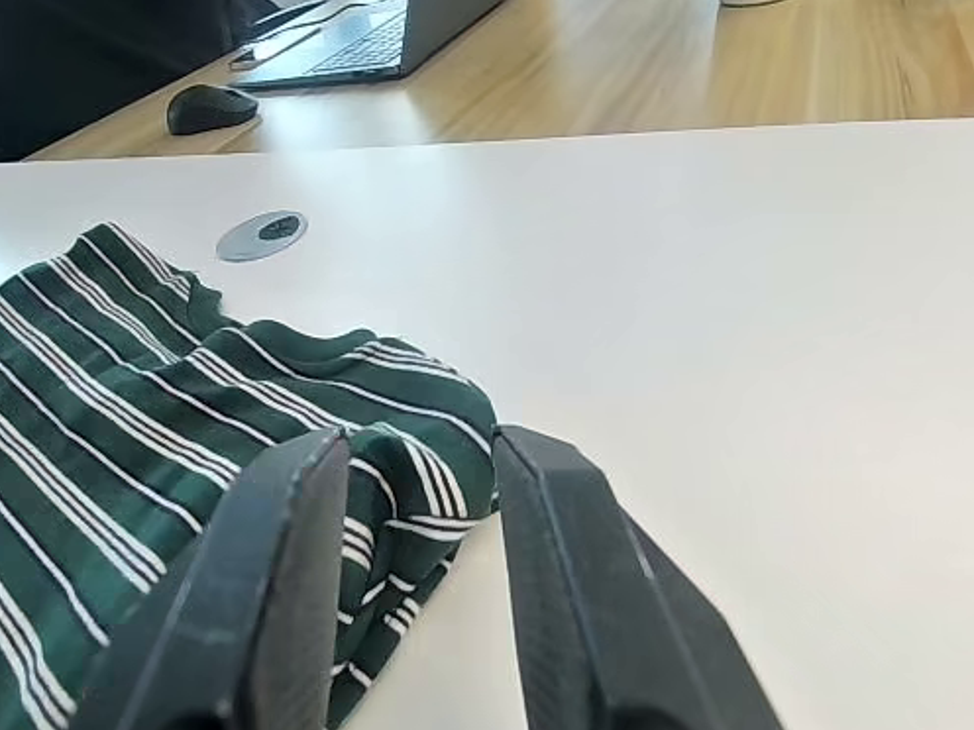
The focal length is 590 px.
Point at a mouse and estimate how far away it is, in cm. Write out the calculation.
Position in the image: (211, 112)
Edge pixels: (166, 115), (255, 100)
Apparent size = √((255 - 166)² + (115 - 100)²) = 90 px
Physical size ≈ 9.5 cm
Depth = focal length × physical size / apparent size = 590 × 9.5 / 90 = 62.3 cm
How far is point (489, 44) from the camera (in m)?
0.565
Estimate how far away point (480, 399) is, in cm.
19.5
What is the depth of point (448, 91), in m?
0.494
